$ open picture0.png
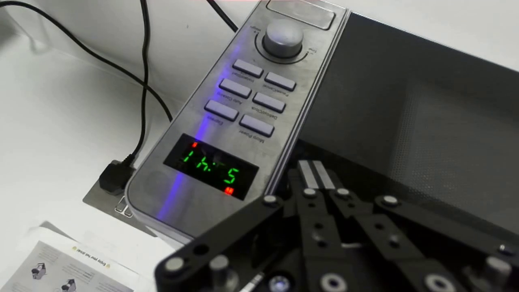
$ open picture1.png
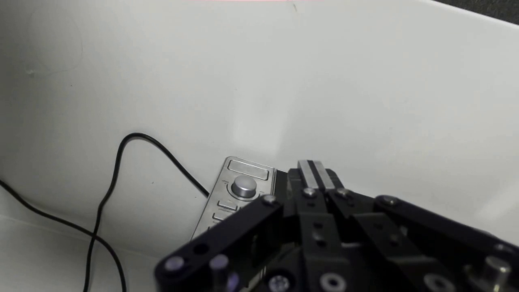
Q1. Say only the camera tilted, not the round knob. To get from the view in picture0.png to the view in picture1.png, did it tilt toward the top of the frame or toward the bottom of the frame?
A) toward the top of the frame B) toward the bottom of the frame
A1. A) toward the top of the frame

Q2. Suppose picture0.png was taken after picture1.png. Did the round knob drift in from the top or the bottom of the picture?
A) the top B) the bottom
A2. B) the bottom

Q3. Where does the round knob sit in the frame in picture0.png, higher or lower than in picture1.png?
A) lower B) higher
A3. B) higher

